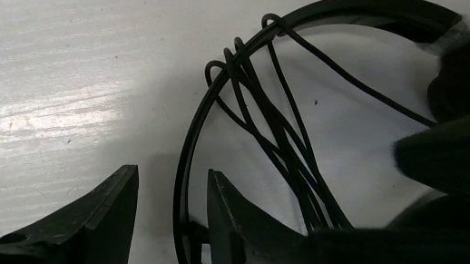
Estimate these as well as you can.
Ignoring sideways offset, the black headset near column 423, row 22 is ahead of the fingertips along the gripper's pointing direction by 4.3cm.
The side-to-side move that centers the gripper on the black headset near column 423, row 22 is 10.1cm to the right.
